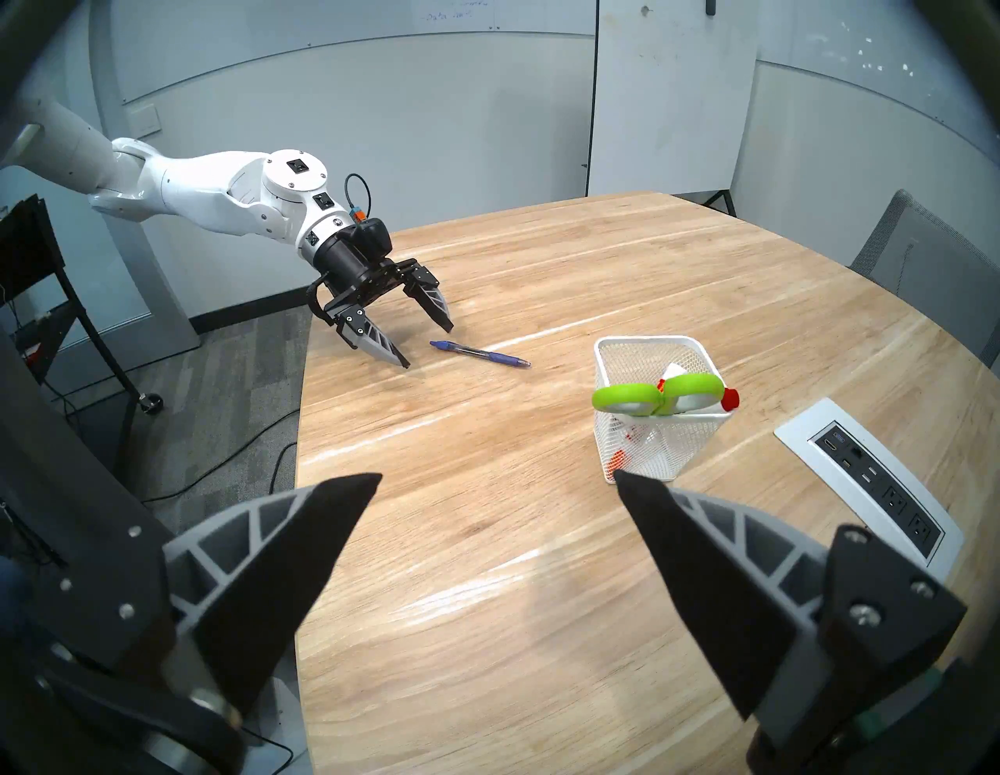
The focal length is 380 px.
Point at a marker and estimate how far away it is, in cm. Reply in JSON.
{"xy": [442, 345], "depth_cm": 50.6}
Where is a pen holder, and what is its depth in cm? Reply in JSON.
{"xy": [654, 448], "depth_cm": 30.1}
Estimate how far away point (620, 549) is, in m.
0.303
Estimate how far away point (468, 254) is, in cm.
74.1
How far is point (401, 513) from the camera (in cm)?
33.5
